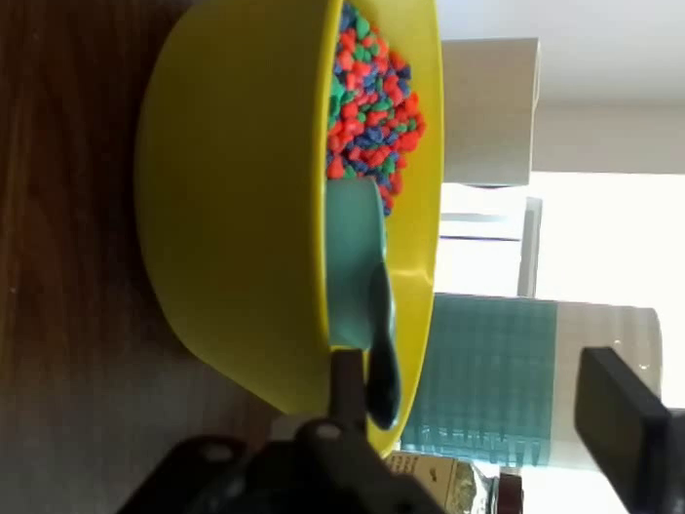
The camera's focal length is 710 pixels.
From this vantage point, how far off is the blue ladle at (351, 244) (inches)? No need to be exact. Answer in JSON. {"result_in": 9}
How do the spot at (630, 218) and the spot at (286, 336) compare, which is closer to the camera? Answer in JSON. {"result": "spot at (286, 336)"}
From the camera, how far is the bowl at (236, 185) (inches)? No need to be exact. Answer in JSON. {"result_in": 7}
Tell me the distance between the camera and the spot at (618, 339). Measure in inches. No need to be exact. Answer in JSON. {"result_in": 21}
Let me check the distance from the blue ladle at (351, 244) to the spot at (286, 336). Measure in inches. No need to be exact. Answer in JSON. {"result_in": 2}
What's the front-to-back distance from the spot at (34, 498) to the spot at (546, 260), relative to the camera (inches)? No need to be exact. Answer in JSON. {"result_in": 58}
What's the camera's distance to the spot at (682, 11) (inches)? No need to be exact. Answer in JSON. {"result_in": 64}
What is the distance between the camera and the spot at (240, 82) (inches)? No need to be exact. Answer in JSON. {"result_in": 7}
